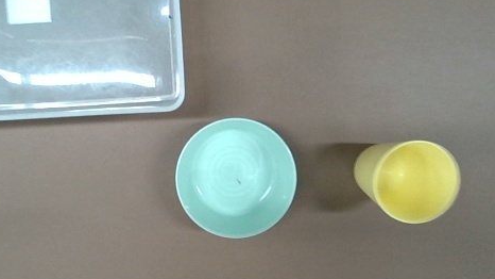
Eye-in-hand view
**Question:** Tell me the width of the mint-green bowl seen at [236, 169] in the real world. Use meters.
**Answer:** 0.122m

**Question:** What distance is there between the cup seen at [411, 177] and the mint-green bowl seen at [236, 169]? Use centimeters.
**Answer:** 18.3cm

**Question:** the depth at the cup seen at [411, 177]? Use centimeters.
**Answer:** 42.7cm

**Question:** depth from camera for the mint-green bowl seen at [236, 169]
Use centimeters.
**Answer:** 44.7cm

